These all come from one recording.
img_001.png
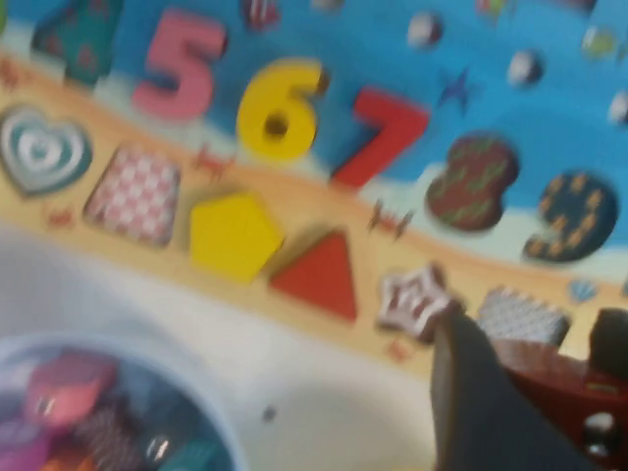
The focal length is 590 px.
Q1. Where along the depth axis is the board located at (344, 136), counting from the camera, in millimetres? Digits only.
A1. 229

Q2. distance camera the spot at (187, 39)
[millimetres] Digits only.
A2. 225

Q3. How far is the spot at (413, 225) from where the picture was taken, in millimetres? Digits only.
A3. 234

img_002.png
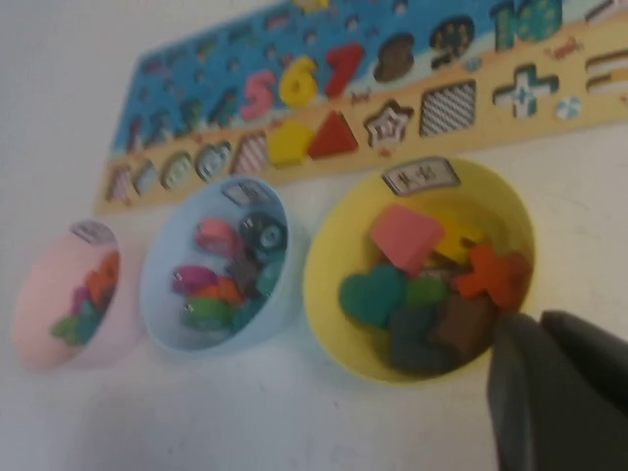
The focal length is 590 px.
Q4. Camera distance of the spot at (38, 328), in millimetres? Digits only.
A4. 480

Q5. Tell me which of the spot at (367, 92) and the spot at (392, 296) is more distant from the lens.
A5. spot at (367, 92)

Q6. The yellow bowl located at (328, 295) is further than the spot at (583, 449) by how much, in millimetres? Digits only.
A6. 257

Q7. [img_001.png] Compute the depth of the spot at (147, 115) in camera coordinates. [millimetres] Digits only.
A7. 231

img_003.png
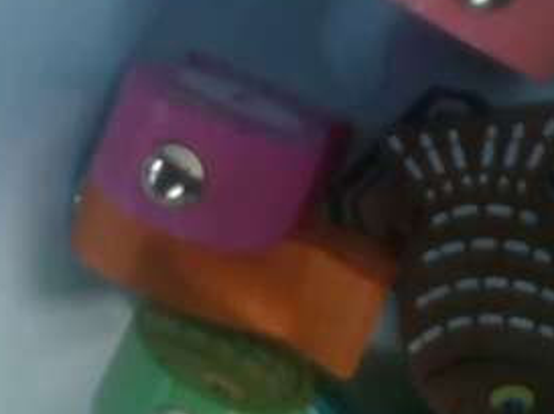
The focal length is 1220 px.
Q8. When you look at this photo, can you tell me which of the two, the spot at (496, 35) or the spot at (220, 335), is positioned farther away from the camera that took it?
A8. spot at (220, 335)

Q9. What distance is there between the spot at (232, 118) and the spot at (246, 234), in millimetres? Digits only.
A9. 14

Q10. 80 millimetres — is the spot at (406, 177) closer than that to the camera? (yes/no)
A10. No.

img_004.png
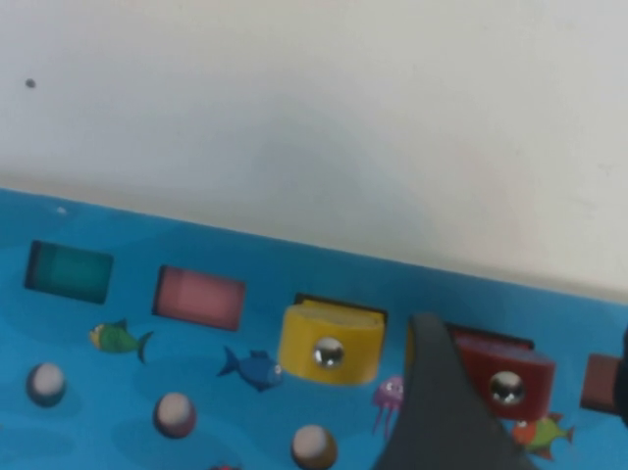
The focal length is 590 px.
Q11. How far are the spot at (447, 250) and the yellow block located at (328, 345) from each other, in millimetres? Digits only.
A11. 57

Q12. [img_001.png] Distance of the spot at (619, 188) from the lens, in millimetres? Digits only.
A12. 229

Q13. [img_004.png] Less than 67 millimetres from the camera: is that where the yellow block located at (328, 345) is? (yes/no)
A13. No.

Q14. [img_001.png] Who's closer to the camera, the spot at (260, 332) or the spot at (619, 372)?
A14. spot at (619, 372)

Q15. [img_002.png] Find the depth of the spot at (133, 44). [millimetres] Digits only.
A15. 628

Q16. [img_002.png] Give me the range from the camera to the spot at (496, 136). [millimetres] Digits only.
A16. 340

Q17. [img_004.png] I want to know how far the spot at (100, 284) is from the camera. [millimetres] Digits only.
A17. 152

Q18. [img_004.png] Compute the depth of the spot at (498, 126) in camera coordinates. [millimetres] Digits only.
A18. 155

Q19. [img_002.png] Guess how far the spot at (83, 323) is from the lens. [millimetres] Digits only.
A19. 473

